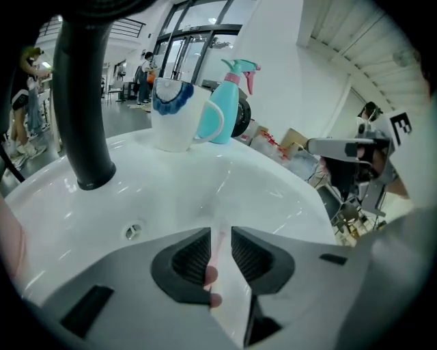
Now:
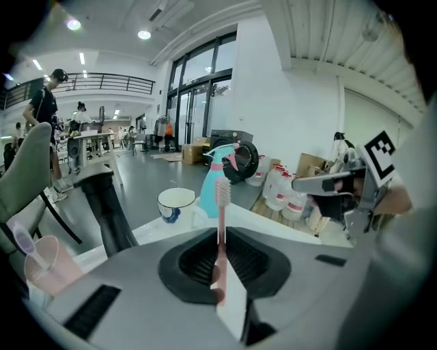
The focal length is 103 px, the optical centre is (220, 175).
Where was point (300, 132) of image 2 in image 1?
[295, 108]
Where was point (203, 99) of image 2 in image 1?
[199, 50]
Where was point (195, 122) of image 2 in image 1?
[184, 71]
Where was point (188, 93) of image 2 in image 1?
[182, 40]
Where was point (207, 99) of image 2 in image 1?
[203, 50]
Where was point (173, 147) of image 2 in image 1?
hidden
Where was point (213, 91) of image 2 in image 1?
[212, 43]
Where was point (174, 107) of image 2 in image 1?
[162, 53]
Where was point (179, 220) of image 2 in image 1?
[185, 110]
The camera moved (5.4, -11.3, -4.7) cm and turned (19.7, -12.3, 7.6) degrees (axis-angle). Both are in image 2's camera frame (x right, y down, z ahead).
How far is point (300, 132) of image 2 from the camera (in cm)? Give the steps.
In image 1: (295, 108)
Lens distortion: too large to triangulate
Depth ≈ 153.8 cm
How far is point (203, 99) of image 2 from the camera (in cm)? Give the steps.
In image 1: (199, 50)
Lens distortion: too large to triangulate
Depth ≈ 282.2 cm
